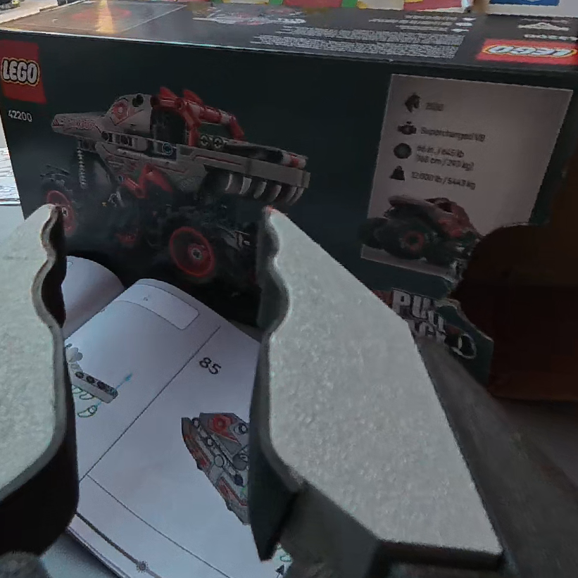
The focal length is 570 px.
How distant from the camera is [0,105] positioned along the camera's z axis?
0.27 meters

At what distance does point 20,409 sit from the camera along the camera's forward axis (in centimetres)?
7.3

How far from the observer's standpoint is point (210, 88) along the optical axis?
23.3 centimetres

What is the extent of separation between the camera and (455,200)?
0.749ft

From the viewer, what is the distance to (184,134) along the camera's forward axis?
9.79 inches

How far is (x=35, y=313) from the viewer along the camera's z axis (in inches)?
3.51

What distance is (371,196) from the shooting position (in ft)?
0.78

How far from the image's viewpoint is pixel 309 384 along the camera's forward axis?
0.284ft

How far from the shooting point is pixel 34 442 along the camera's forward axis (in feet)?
0.23
